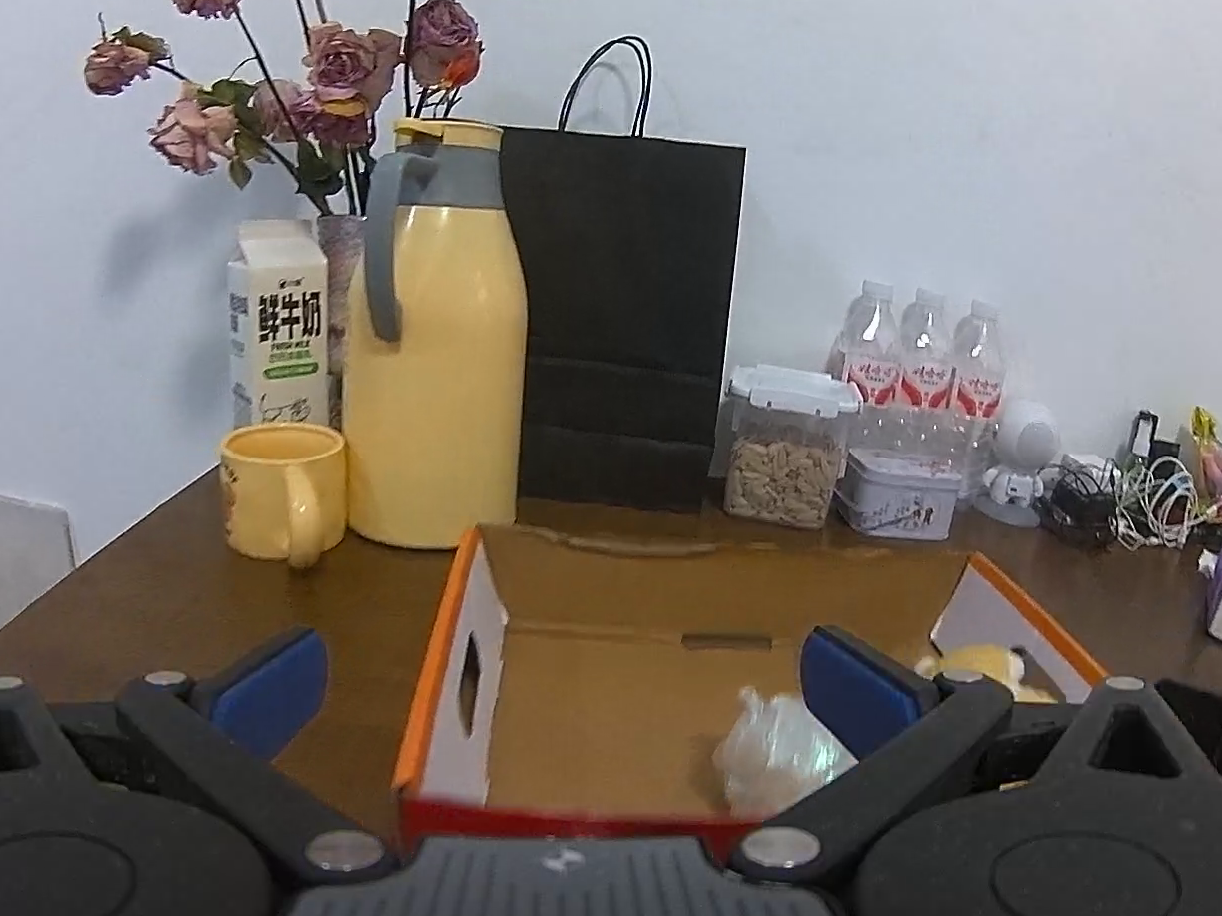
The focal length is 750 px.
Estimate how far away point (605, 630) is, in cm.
45.4
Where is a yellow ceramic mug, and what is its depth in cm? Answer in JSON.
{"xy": [284, 472], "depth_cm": 48.4}
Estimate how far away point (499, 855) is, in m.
0.059
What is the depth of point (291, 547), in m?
0.466
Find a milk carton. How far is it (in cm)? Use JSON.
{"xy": [279, 270], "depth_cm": 58.2}
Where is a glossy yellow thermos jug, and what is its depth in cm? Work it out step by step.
Position in the image: (434, 361)
Endpoints: (422, 547), (449, 120)
Apparent size = √((449 - 422)² + (547 - 120)²) = 428 px
Real size ≈ 31.4 cm
Depth = focal length × real size / apparent size = 750 × 31.4 / 428 = 55.0 cm
